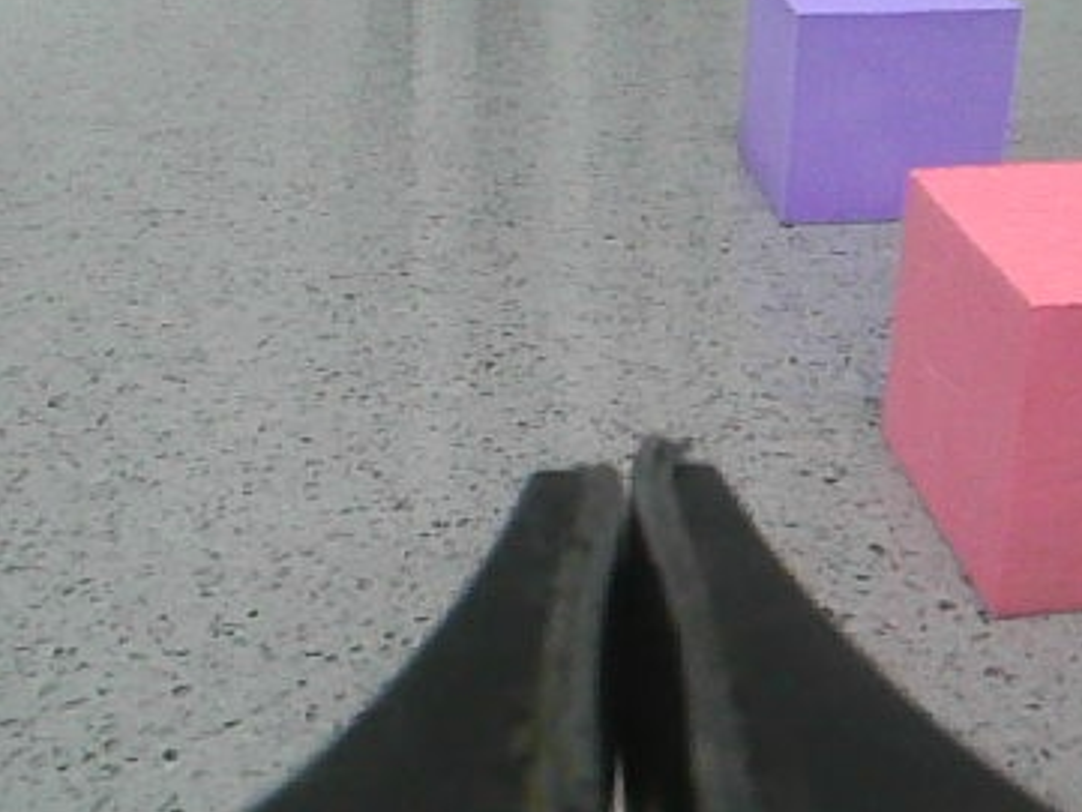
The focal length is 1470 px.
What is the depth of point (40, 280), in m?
0.362
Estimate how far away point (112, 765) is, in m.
0.214
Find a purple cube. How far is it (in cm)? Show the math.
Location: (879, 61)
Edges: (744, 89), (1011, 89)
Apparent size = 1011 − 744 = 267 px
True size ≈ 7.6 cm
Distance from the camera = focal length × true size / apparent size = 1470 × 7.6 / 267 = 41.8 cm
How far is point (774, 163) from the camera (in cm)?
40.7
